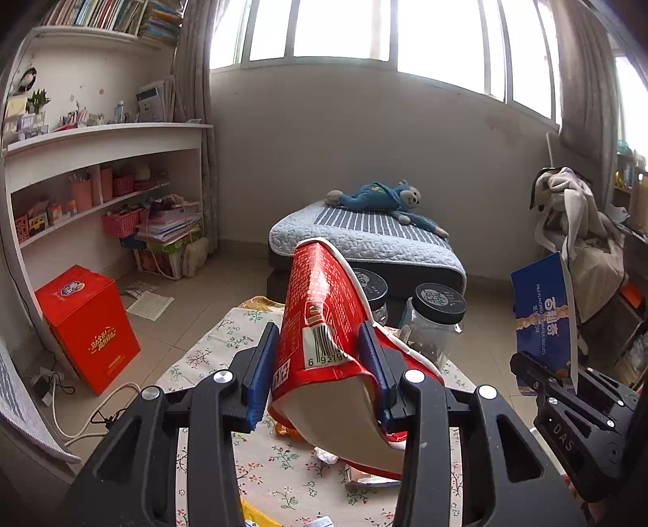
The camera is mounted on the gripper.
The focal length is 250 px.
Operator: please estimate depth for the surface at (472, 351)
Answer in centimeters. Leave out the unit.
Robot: 80.5
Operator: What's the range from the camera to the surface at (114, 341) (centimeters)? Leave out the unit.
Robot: 55.6
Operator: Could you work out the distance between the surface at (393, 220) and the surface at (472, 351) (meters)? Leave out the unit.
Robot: 0.598
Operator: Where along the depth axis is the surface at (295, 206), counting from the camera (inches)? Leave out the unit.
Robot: 48.8
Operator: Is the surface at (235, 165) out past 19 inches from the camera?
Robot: Yes.
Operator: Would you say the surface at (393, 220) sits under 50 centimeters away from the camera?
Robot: No.
